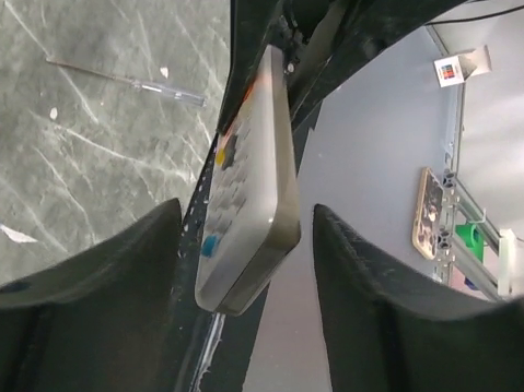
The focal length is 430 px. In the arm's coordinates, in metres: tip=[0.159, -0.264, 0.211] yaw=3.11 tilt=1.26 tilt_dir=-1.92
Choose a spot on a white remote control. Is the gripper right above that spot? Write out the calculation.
White remote control: pixel (251, 225)
Where the gripper would land: (44, 236)
Gap right in the picture: about -0.024 m (as if seen from straight overhead; perspective puts the point's pixel right of the landing spot)
Gap up in the picture: about -0.009 m (as if seen from straight overhead; perspective puts the point's pixel above the landing spot)
Picture right, in the arm's axes = (cos(yaw), sin(yaw)) = (cos(3.11), sin(3.11)) = (-1.000, 0.032)
Picture up, in the arm's axes = (-sin(yaw), cos(yaw)) = (-0.032, -1.000)
Move = gap right * picture right + gap up * picture up = -0.024 * (-1.000, 0.032) + (-0.009) * (-0.032, -1.000) = (0.024, 0.008) m
Goal = tip + move = (0.159, -0.264) + (0.024, 0.008) = (0.183, -0.256) m
Distance to move = sqrt(0.024^2 + 0.008^2) = 0.025 m
Lined up (within 0.02 m)? 0.025 >= 0.02, so no
